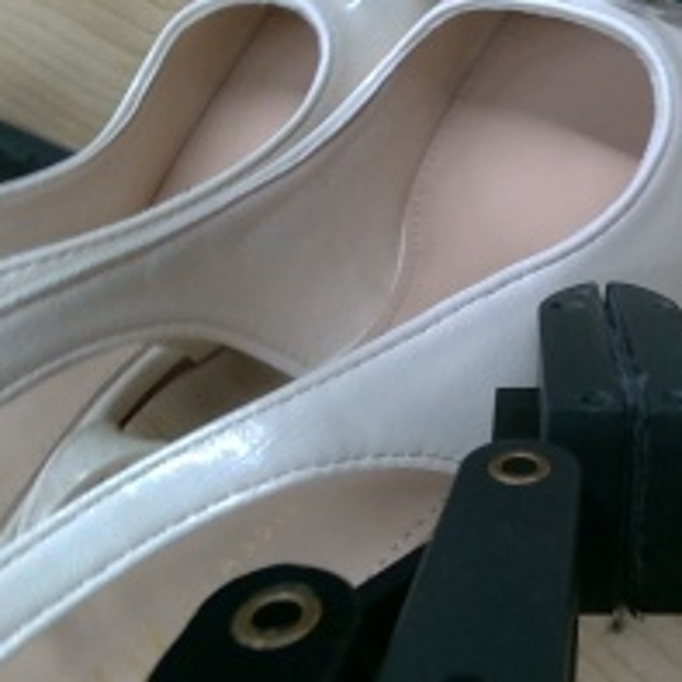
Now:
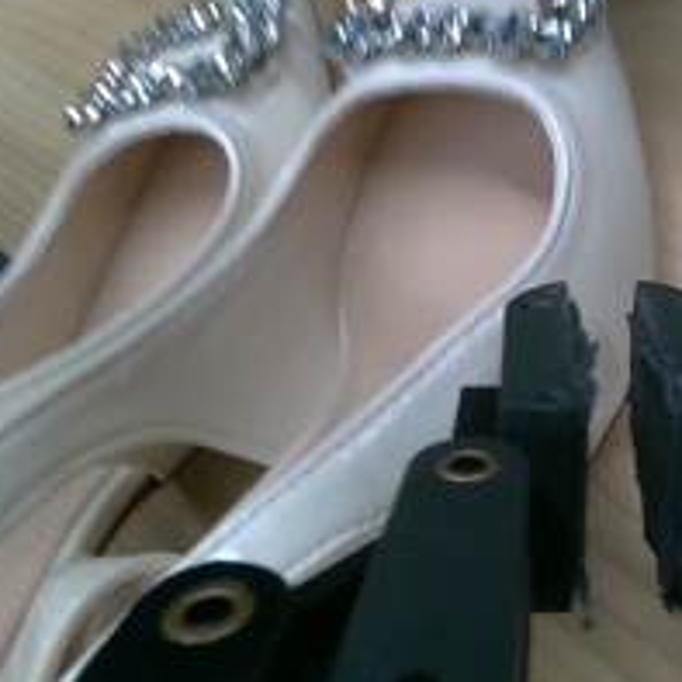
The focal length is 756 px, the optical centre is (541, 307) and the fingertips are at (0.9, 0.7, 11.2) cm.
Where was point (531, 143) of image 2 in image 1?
[635, 94]
